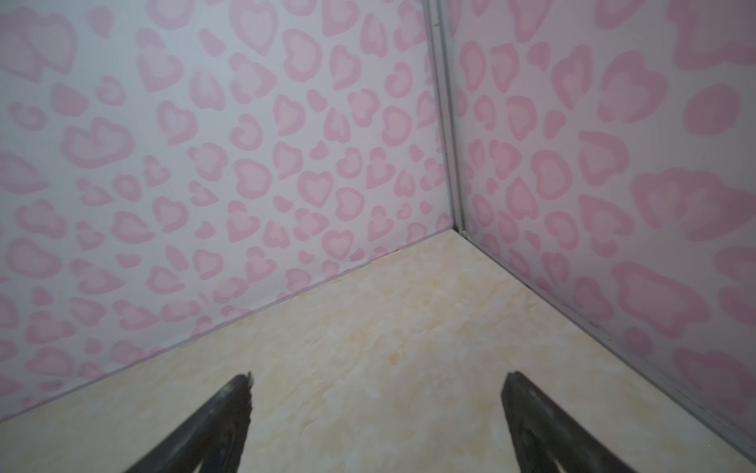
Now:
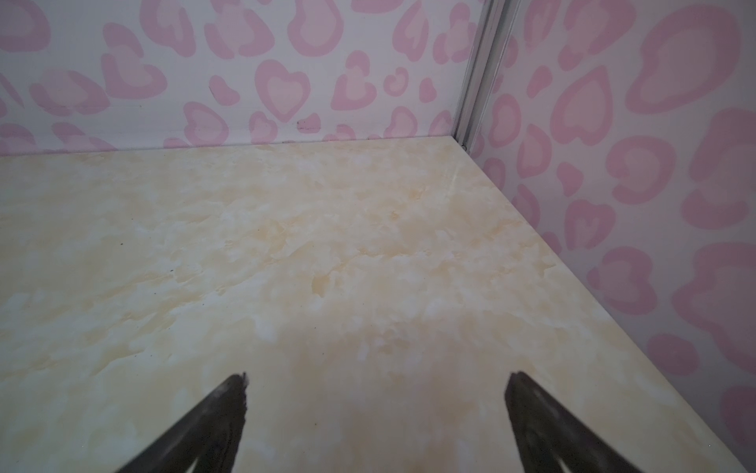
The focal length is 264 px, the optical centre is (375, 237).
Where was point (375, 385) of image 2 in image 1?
[439, 406]
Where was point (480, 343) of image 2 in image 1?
[494, 367]
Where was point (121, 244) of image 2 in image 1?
[283, 367]
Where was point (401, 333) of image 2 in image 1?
[447, 374]
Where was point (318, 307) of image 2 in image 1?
[397, 372]
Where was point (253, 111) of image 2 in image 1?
[323, 261]
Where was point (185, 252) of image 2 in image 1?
[316, 362]
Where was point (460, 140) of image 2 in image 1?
[459, 227]
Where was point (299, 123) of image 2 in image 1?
[351, 257]
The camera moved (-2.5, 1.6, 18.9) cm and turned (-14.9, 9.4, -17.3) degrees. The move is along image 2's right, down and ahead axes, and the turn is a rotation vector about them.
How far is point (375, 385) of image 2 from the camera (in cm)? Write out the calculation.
In image 1: (439, 406)
Lens distortion: small, but non-square pixels can throw off triangulation
Depth ≈ 17.7 cm
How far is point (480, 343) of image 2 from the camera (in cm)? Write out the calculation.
In image 1: (494, 367)
Lens distortion: small, but non-square pixels can throw off triangulation
Depth ≈ 20.3 cm
